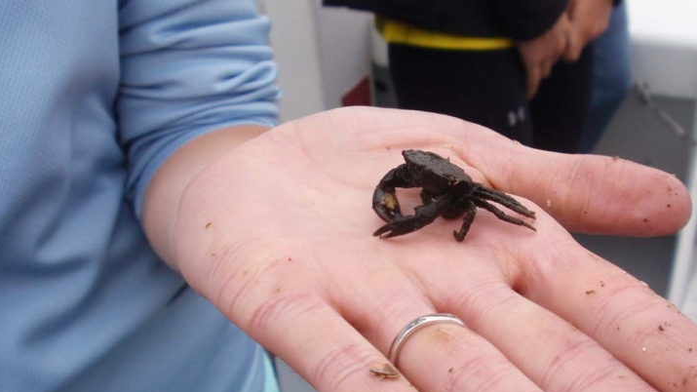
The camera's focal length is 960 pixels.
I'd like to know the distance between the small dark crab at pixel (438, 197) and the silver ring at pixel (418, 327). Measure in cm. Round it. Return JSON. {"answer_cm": 7}
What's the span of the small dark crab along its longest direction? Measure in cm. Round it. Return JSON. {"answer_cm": 5}
